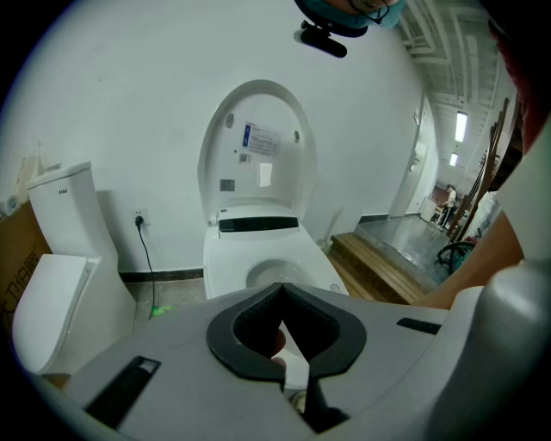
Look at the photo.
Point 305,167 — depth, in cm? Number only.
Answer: 53.3
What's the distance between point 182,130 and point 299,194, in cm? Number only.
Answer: 53.8
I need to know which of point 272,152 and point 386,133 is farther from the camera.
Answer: point 386,133
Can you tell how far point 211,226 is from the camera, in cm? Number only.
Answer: 41.7
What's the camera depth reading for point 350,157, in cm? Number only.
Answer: 74.5
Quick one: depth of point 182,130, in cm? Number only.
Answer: 36.5
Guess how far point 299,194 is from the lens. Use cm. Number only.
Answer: 56.4
